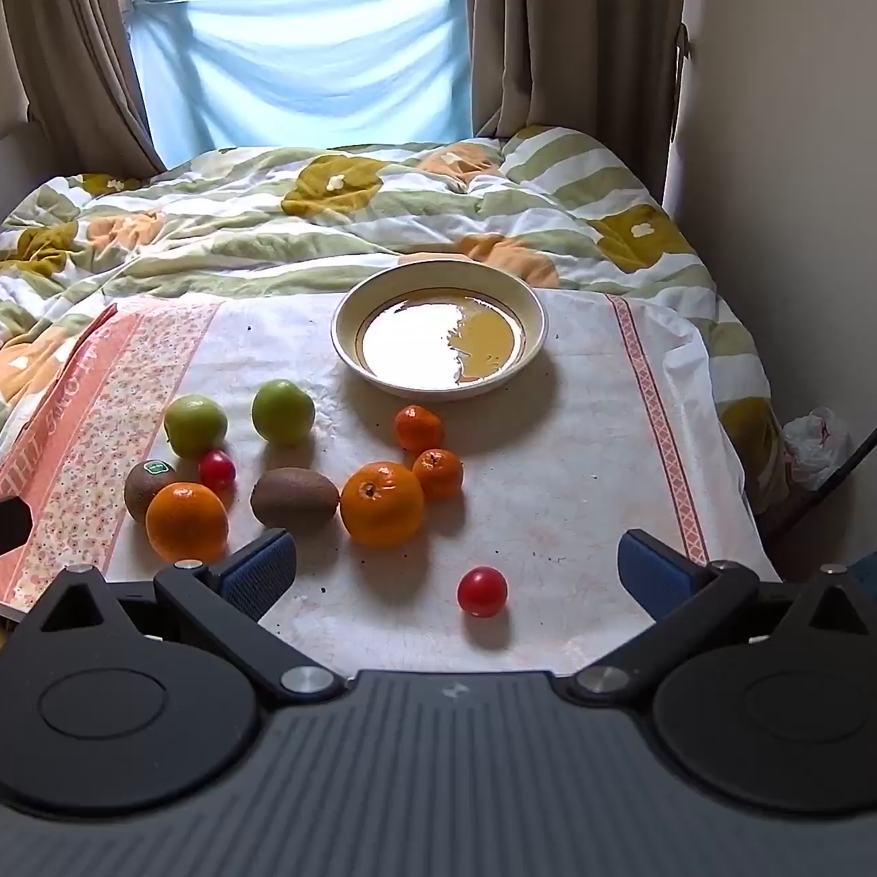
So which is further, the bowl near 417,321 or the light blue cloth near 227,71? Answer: When the bowl near 417,321 and the light blue cloth near 227,71 are compared by camera distance, the farther is the light blue cloth.
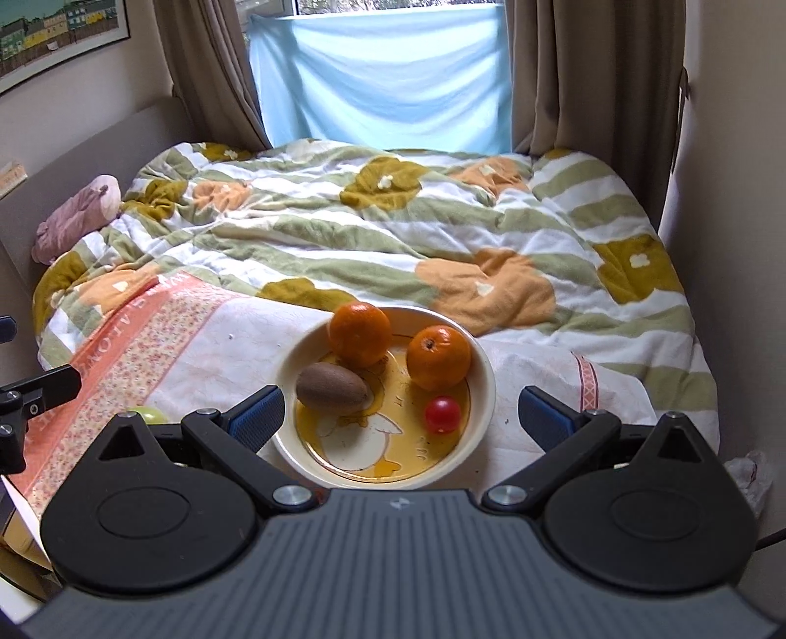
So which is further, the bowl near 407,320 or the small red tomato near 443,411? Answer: When the bowl near 407,320 and the small red tomato near 443,411 are compared by camera distance, the farther is the bowl.
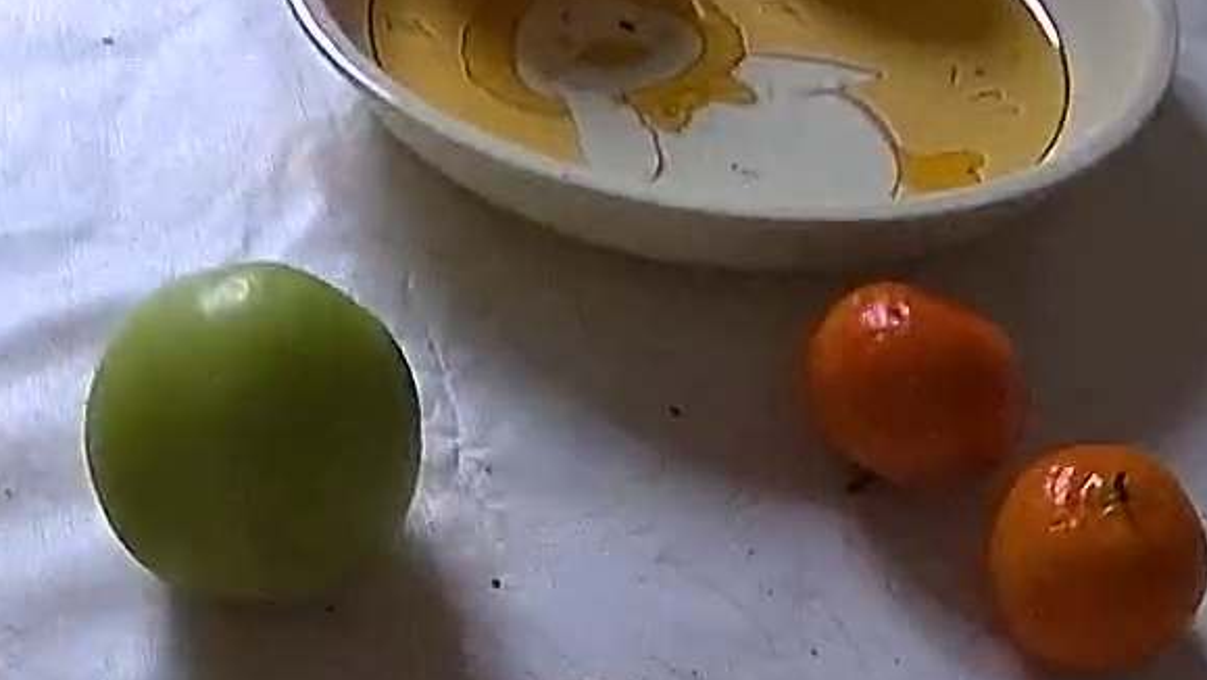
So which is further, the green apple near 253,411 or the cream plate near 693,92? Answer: When the green apple near 253,411 and the cream plate near 693,92 are compared by camera distance, the farther is the cream plate.
